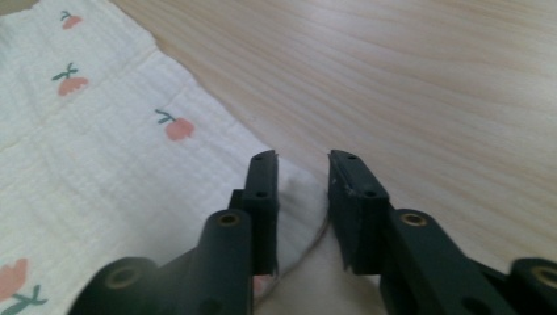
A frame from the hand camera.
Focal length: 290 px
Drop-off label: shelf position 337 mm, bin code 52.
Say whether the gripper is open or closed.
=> It's open.
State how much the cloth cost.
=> Can't tell from the photo.
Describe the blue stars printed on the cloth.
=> The cloth isn't printed with blue stars; it has pinkish-red motifs with green leaves.
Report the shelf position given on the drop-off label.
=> The shelf position is 337 mm.
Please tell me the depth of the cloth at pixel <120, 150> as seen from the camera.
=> 13.9 cm
